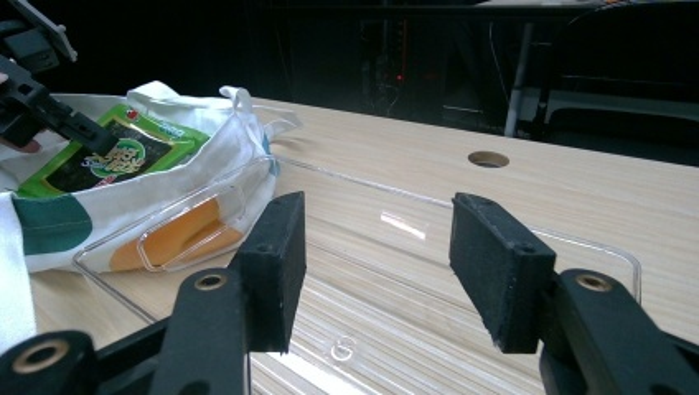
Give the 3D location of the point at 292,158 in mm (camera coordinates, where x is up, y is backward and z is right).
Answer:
(51, -478, -75)

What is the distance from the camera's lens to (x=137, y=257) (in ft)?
0.916

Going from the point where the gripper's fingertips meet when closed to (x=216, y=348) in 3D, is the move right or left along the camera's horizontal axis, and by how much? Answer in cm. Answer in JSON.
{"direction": "left", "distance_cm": 2.8}

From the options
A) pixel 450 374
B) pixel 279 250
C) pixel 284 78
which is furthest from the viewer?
pixel 284 78

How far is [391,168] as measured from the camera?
1.441ft

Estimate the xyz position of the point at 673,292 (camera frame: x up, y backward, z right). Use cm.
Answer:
(-6.8, -25.4, 23.2)

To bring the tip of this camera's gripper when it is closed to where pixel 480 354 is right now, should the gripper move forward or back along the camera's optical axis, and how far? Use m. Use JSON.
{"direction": "forward", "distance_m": 0.107}

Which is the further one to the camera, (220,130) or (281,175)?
(281,175)

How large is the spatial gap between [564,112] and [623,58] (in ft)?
0.915

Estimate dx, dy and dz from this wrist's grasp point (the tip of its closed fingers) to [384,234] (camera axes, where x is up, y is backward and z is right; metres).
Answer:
(-0.028, -0.217, 0.024)

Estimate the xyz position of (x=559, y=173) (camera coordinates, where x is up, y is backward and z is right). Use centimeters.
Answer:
(2.7, -40.9, 24.2)

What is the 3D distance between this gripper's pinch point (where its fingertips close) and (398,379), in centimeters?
14.1

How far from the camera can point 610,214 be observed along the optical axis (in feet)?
1.104

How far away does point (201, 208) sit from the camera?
0.897ft

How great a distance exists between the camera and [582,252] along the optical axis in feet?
0.966

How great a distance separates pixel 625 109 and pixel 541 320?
162.8 centimetres

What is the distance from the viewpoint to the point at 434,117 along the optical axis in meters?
2.013

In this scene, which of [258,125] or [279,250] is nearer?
[279,250]

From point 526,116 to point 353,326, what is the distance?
1.609 m

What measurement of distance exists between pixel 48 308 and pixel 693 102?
1752 mm

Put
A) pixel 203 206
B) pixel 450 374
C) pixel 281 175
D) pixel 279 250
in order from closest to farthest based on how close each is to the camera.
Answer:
pixel 279 250
pixel 450 374
pixel 203 206
pixel 281 175

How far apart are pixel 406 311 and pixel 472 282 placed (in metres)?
0.172

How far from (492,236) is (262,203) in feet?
0.907

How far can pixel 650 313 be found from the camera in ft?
0.787

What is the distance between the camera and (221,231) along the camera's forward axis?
305 millimetres

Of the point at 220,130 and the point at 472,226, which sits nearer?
the point at 472,226

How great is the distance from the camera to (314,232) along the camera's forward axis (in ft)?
1.101
